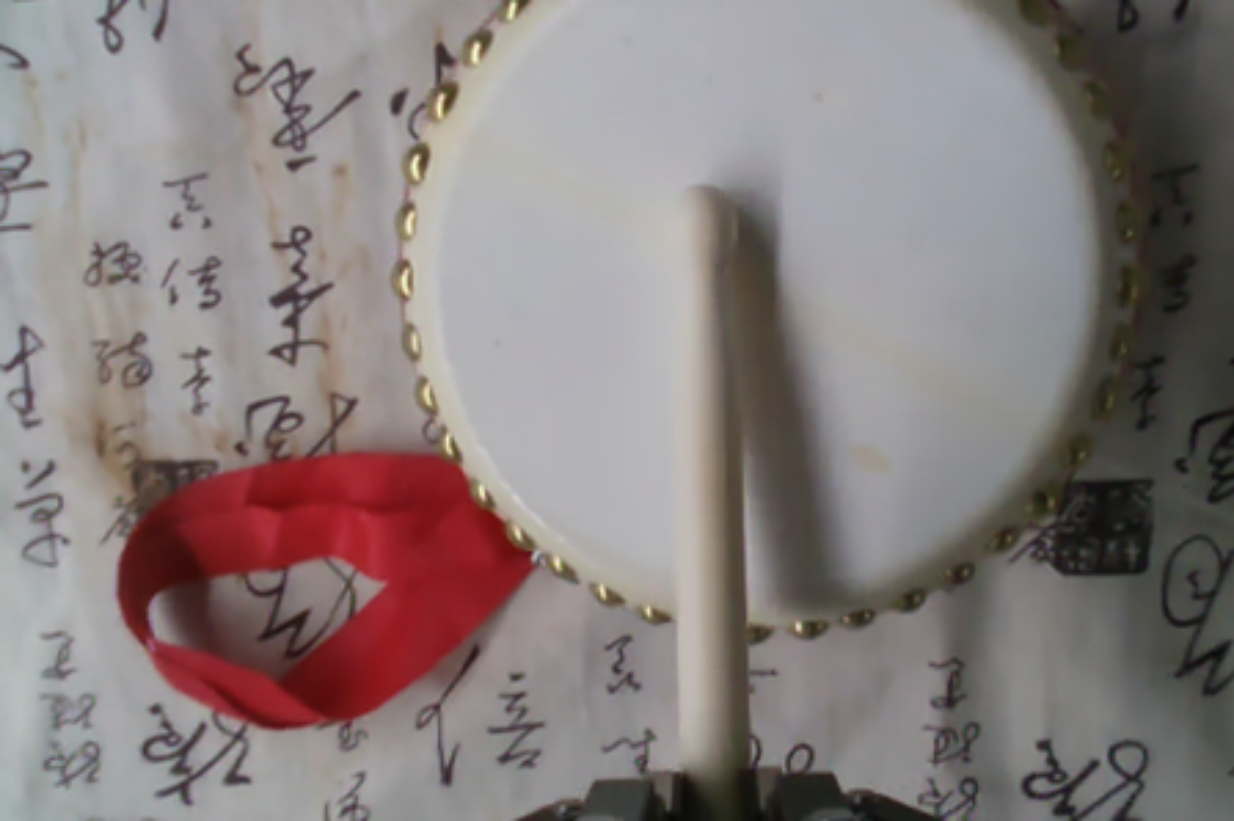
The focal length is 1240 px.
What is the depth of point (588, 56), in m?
0.257
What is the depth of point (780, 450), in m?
0.272
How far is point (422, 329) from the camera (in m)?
0.278
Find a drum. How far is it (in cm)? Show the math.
Pixel: (877, 95)
Endpoints: (400, 303), (1136, 303)
Span in pixels = 1136 - 400 = 736 px
Real span ≈ 16.1 cm
Depth = focal length × real span / span in pixels = 1240 × 16.1 / 736 = 27.1 cm
